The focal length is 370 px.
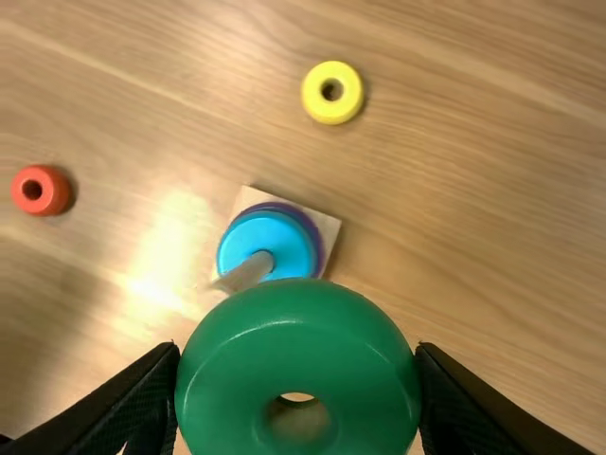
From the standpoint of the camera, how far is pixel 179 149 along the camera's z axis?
31.1 cm

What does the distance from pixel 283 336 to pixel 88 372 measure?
0.329 meters

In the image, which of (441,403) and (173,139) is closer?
(441,403)

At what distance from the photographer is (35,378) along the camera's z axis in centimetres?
33.0

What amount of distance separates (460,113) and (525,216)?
3.92 inches

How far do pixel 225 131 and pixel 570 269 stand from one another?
307mm

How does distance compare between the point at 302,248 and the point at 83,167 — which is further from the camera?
the point at 83,167

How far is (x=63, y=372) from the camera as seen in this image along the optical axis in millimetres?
328

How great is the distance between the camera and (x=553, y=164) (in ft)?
0.966

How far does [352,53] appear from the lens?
298 millimetres

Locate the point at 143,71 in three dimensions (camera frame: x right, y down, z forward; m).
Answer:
(-0.130, -0.133, 0.308)

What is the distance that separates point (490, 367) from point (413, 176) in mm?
173

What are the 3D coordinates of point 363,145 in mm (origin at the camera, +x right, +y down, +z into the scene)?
(54, -69, 302)

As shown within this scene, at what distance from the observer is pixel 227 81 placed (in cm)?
30.5

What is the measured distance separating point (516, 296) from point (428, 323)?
0.248 feet

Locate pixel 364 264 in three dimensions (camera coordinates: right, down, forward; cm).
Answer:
(5.6, 3.0, 30.8)

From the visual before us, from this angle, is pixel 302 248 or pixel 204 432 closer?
pixel 204 432

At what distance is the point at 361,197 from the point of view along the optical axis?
0.998 ft

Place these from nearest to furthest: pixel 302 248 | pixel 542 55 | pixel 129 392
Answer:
pixel 129 392 → pixel 302 248 → pixel 542 55

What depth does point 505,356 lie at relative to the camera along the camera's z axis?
30.6 cm

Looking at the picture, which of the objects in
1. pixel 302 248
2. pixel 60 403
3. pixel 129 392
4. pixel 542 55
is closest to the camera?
pixel 129 392

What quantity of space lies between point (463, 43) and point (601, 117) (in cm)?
12.5

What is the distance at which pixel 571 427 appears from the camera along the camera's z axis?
30.6cm
